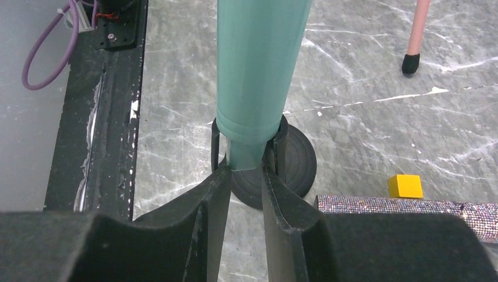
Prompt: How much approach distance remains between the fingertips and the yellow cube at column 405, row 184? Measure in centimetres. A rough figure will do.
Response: 6

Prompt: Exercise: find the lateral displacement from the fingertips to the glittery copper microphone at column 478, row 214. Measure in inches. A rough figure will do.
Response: 9 to the right

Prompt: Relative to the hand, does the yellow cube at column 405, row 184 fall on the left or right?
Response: right

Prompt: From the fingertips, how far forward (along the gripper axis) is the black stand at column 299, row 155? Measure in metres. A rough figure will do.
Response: 0.11

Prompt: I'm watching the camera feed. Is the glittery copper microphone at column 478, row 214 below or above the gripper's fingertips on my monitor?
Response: below

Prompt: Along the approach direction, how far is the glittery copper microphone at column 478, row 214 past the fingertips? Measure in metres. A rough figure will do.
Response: 0.02

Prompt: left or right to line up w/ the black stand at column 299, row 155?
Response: right

